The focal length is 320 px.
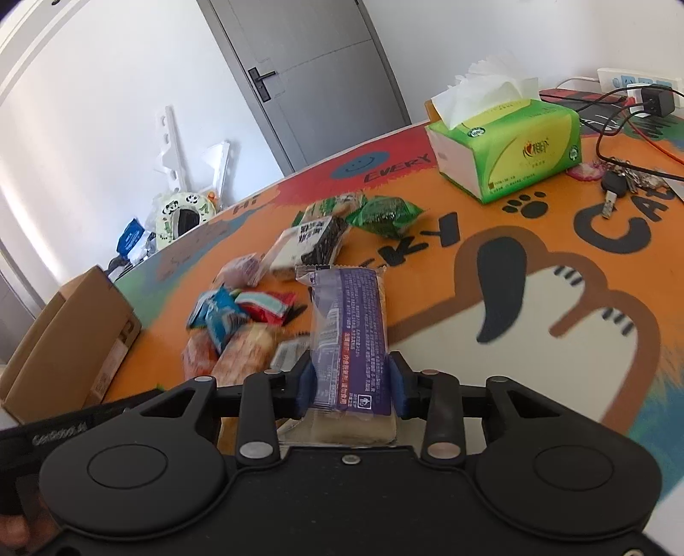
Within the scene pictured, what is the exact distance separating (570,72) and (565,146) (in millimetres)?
534

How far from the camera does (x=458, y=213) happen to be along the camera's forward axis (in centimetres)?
25.9

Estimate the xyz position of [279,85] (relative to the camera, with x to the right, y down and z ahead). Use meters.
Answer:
(-0.417, -1.132, 1.566)

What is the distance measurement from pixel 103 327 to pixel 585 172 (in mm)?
516

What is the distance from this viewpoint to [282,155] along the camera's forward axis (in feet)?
5.910

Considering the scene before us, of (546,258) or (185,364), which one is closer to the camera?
(546,258)

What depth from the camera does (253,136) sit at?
5.583 feet

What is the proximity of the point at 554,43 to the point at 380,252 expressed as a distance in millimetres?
720

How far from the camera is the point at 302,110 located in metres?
1.677

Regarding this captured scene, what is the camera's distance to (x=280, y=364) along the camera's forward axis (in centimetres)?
17.4

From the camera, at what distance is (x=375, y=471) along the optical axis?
52 mm

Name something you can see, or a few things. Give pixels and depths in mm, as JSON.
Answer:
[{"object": "orange table mat", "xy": [428, 273], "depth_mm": 218}, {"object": "tissue box", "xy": [509, 149], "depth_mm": 223}, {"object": "long purple-labelled bread pack", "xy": [349, 338], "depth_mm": 133}]

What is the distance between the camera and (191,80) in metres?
1.423

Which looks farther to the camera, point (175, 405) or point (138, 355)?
point (138, 355)

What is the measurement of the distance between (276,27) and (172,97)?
0.730 m

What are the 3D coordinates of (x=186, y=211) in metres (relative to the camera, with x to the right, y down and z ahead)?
(-0.926, -0.392, 1.598)

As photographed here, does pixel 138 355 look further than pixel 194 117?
No

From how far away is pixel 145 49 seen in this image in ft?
3.996
